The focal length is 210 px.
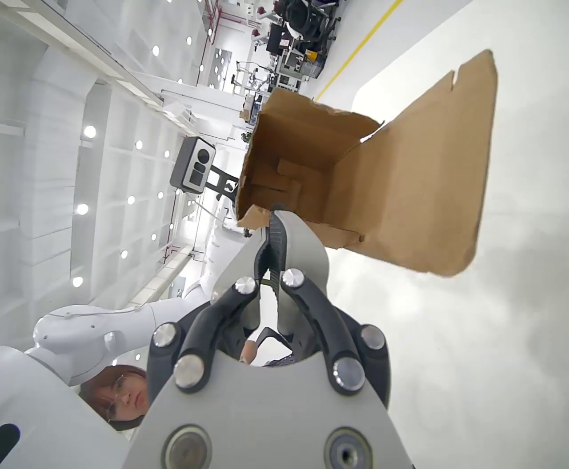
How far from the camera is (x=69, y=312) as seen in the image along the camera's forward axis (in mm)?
372

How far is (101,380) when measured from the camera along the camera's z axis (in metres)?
0.520

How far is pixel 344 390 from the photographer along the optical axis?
2.10 inches

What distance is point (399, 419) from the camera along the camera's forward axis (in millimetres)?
262

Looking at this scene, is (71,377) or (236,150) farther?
(236,150)

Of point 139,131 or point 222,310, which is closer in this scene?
point 222,310

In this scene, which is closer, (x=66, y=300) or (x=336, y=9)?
(x=336, y=9)

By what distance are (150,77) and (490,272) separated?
21.283 ft

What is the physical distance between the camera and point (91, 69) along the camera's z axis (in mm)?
3650

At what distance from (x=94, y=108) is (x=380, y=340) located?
19.917 feet

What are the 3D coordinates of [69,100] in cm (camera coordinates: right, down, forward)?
(-379.8, -230.3, 342.1)

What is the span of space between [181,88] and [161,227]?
13.231ft

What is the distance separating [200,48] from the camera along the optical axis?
5922mm

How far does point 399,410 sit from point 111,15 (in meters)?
6.099

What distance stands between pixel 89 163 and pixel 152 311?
533.9cm

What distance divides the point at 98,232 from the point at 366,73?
5601 mm

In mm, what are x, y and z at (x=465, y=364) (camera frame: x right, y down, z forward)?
(190, 141, 200)

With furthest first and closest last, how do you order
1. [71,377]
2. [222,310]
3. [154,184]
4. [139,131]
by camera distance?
[154,184], [139,131], [71,377], [222,310]

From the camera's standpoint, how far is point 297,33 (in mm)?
2880

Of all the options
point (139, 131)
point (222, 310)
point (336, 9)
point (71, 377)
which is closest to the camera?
point (222, 310)

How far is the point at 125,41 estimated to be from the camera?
3.788m

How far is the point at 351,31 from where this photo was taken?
7.663 feet

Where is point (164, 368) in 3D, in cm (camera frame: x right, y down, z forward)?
(-3.6, 4.3, 6.2)
